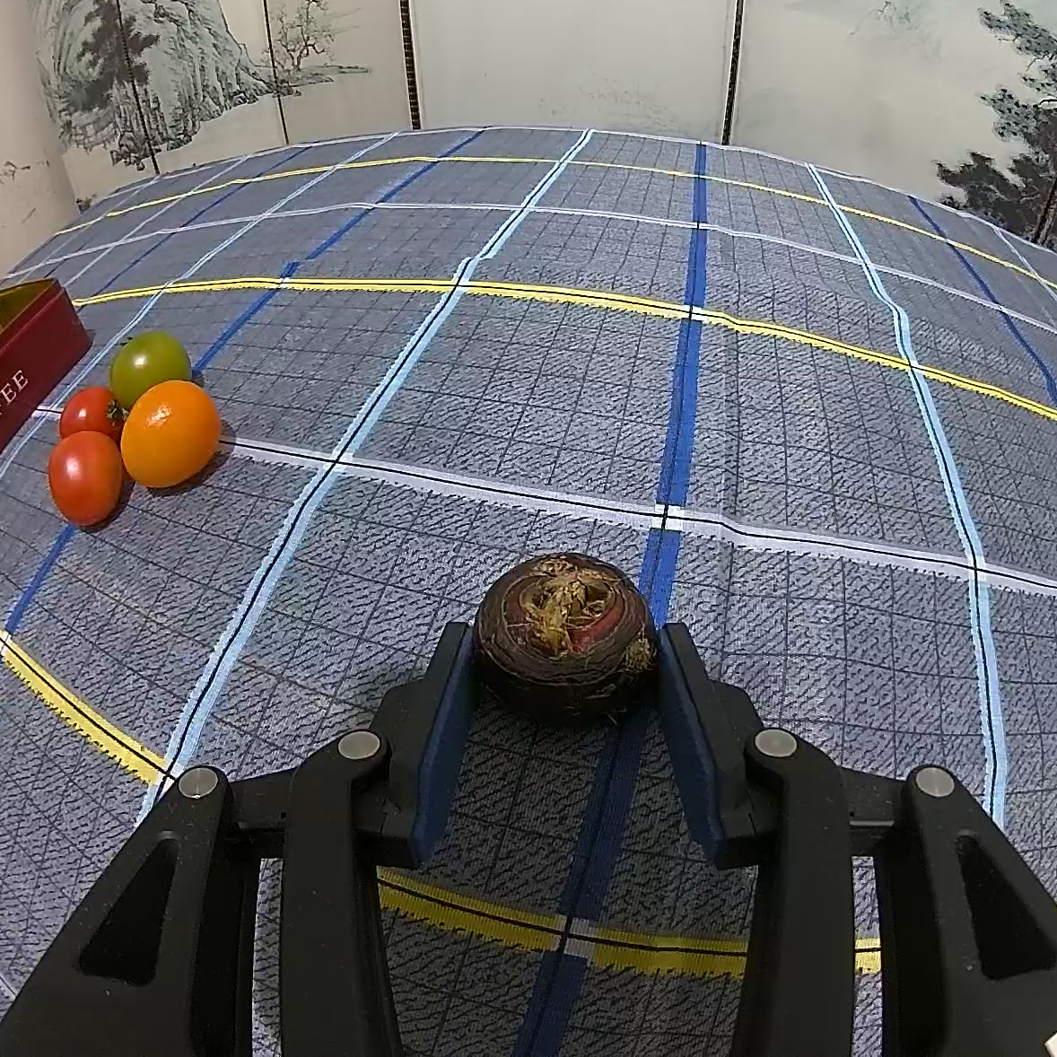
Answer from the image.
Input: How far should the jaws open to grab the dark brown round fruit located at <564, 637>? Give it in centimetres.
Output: 3.6 cm
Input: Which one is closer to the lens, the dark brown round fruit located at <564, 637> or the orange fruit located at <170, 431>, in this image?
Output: the dark brown round fruit
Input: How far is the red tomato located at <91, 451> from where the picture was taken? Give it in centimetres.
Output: 13.9 cm
